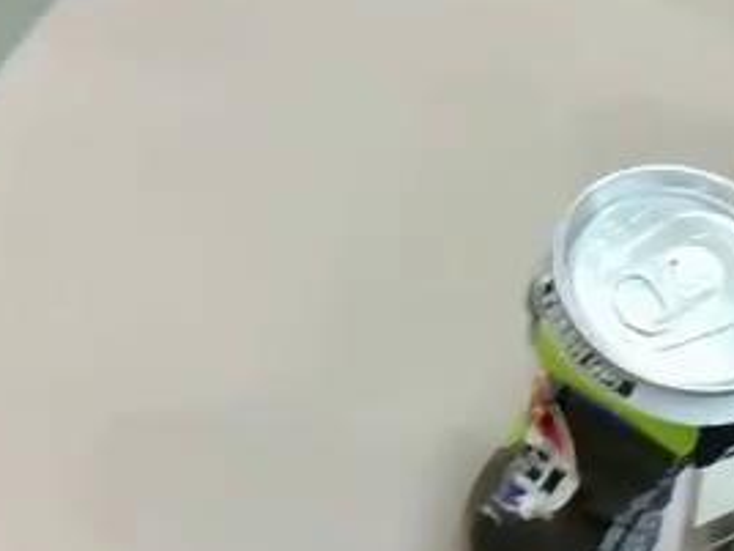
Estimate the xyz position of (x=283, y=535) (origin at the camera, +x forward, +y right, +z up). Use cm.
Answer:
(28.1, -2.5, -7.5)

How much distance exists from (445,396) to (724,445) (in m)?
0.14

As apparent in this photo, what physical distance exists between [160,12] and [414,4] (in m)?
0.11

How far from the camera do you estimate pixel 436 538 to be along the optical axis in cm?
28.3

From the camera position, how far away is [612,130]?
38.1 cm

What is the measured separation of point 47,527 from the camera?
0.28 m

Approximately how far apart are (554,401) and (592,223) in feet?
0.14

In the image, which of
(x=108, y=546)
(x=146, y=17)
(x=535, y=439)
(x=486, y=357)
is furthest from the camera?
(x=146, y=17)

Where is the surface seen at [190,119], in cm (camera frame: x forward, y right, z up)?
(37.3, -6.7, 6.0)

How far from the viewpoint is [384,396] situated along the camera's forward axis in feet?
1.01

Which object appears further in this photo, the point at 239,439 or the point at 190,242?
the point at 190,242

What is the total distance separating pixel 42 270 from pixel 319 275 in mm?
96

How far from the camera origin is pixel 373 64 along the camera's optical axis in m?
0.39

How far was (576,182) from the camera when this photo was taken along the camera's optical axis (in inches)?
14.35

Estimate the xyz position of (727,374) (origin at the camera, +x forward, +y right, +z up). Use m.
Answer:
(0.176, 0.067, -0.017)

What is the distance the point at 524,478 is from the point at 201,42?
244 millimetres

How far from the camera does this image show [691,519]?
0.29m

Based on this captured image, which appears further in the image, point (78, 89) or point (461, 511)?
point (78, 89)

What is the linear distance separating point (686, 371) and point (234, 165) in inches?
8.71

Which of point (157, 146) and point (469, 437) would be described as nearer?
point (469, 437)

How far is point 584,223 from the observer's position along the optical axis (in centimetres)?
19.4

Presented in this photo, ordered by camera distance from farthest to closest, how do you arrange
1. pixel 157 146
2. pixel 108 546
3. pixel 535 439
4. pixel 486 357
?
pixel 157 146 → pixel 486 357 → pixel 108 546 → pixel 535 439

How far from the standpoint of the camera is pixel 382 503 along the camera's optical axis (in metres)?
0.29
